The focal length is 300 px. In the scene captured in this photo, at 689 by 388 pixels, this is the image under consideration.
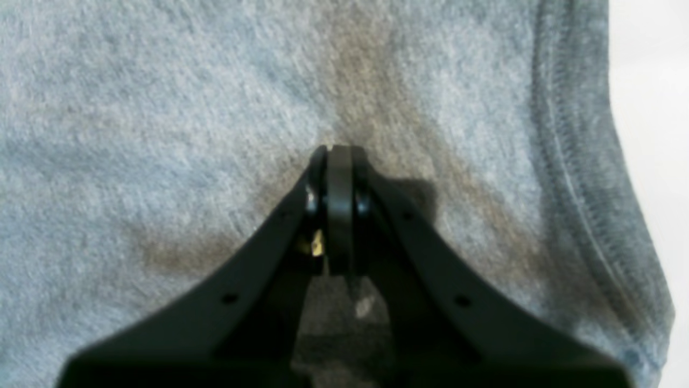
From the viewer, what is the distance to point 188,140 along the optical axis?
12.4cm

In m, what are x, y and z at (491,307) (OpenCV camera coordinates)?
(0.028, 0.022, 0.056)

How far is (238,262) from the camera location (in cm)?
6.7

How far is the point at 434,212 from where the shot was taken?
0.116m

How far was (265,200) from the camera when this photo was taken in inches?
4.93

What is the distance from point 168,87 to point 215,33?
3.0cm

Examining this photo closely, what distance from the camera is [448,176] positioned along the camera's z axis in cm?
11.4

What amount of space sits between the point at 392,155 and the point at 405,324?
0.064 m

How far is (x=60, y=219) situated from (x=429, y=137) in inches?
6.53

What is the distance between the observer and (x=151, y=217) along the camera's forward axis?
0.130m

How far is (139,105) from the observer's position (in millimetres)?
123

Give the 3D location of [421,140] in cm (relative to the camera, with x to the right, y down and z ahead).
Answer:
(2.9, -2.1, 11.4)

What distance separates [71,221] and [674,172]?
0.241 m

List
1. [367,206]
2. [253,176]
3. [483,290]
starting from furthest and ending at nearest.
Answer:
[253,176]
[367,206]
[483,290]

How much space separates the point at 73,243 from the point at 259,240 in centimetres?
11.9

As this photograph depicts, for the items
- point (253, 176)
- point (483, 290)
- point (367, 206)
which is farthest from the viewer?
point (253, 176)

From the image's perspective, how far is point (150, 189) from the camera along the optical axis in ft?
0.422

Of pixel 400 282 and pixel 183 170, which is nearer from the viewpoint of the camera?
pixel 400 282

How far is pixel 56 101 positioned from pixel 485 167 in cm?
17.8

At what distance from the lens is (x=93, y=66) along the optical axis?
0.122 m

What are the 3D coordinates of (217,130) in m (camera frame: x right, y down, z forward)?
(-0.053, -0.027, 0.123)

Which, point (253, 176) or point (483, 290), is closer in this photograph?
point (483, 290)
